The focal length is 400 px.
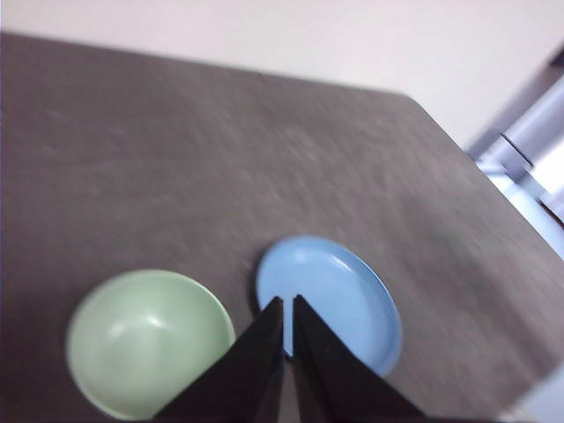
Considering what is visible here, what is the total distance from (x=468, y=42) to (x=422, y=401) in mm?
1010

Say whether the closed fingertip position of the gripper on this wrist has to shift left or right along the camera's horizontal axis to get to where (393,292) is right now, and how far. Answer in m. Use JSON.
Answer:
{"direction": "right", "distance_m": 0.156}

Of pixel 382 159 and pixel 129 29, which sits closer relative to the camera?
pixel 129 29

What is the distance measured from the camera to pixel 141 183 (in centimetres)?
52.3

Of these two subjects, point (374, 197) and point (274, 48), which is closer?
point (374, 197)

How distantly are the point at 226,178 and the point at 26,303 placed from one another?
30.7 cm

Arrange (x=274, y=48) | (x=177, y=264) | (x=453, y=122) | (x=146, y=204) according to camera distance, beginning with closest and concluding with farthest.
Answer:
1. (x=177, y=264)
2. (x=146, y=204)
3. (x=274, y=48)
4. (x=453, y=122)

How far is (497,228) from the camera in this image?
0.885m

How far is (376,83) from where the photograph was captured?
3.601 feet

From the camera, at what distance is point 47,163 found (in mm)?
481

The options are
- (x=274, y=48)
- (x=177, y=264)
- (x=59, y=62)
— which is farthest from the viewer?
(x=274, y=48)

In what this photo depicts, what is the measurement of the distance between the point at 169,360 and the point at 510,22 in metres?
1.254

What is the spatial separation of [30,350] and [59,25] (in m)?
0.525

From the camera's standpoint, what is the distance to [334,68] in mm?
989

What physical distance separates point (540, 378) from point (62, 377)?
651 mm

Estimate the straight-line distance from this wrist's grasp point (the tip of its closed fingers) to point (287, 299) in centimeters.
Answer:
37.9

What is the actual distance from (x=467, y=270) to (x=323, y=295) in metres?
0.341

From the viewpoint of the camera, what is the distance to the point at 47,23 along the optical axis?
62.5 centimetres

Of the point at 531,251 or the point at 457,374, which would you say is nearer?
the point at 457,374

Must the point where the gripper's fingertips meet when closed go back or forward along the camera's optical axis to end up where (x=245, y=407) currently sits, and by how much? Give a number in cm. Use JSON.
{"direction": "back", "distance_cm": 5.2}

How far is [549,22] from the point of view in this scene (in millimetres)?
1211

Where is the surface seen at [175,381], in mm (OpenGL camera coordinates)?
(-105, -157, -373)

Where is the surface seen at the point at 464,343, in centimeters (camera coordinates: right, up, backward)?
(25.9, -19.4, -59.3)

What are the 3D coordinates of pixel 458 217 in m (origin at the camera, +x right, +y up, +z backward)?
(0.357, -0.011, -0.843)

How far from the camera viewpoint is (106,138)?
549mm

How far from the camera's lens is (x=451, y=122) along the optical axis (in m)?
1.428

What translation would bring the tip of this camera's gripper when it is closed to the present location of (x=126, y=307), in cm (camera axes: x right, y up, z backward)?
(-15.4, -6.0, -25.6)
